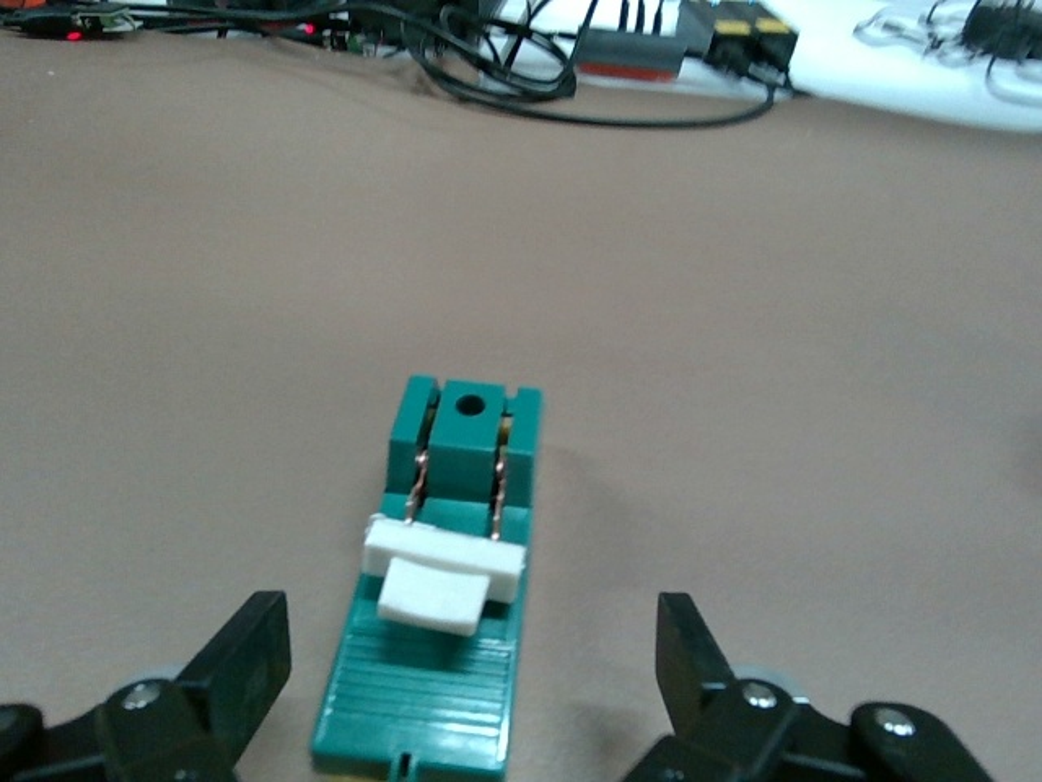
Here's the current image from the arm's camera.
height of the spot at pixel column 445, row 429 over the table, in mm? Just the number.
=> 48
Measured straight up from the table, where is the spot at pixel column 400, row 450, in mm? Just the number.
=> 44
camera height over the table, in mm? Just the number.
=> 179
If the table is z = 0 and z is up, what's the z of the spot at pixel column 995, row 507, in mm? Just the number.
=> 0
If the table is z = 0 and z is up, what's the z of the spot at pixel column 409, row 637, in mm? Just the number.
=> 30
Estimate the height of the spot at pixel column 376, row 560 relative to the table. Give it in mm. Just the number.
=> 44
